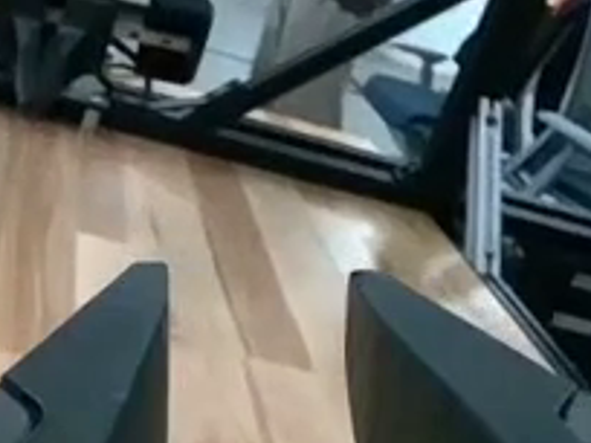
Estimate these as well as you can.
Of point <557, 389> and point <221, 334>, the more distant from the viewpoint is point <221, 334>.
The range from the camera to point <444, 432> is eight centimetres.
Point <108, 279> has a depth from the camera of forty-eight centimetres.
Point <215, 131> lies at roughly seventy-one centimetres from the camera.
